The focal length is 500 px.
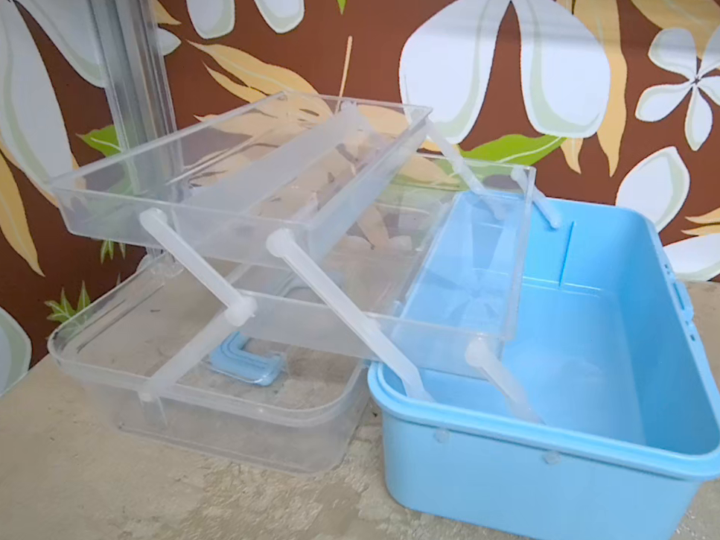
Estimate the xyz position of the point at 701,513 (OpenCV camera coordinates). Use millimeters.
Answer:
(178, 119, 225)

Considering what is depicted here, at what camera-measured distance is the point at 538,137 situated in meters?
0.46

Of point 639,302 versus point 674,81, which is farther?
point 674,81

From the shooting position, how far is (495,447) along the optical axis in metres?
0.20

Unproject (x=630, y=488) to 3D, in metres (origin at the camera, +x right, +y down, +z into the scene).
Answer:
(0.110, 0.083, 0.181)

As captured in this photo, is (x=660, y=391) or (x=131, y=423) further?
(x=131, y=423)

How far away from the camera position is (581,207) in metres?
0.40

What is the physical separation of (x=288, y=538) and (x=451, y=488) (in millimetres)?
80

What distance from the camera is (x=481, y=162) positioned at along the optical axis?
45.9 centimetres

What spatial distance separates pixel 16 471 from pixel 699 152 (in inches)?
21.54

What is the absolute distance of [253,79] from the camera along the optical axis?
0.50 meters

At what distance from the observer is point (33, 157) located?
421 mm

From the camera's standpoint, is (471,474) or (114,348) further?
(114,348)

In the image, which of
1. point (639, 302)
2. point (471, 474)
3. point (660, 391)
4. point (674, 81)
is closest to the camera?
point (471, 474)

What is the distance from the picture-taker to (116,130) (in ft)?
1.68

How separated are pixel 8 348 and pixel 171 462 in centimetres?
20.1

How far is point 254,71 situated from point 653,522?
0.46 meters

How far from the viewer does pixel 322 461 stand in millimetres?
266

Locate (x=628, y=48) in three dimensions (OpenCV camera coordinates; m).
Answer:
(0.229, -0.174, 0.414)

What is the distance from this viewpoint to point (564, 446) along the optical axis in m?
0.18

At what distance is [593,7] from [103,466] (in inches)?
18.09

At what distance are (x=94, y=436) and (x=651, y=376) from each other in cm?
32.6

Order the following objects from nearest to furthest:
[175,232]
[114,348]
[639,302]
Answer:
[175,232] → [639,302] → [114,348]
